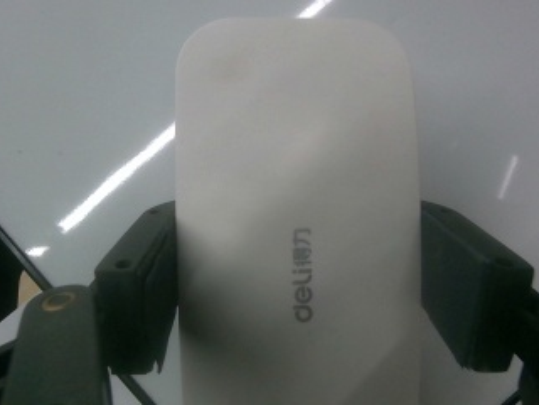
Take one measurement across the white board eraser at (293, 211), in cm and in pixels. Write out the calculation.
Physical span ≈ 6.1 cm
Endpoints: (178, 213), (419, 210)
Span in pixels = √((419 - 178)² + (213 - 210)²) = 241 px
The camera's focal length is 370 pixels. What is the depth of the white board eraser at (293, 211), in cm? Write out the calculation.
Distance = focal length · physical span / span in pixels = 370 · 6.1 / 241 = 9.4 cm
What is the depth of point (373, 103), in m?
0.096
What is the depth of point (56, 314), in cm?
6.2
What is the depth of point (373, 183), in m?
0.094
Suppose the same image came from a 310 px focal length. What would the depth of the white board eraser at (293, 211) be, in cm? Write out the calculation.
Distance = focal length · physical span / span in pixels = 310 · 6.1 / 241 = 7.8 cm
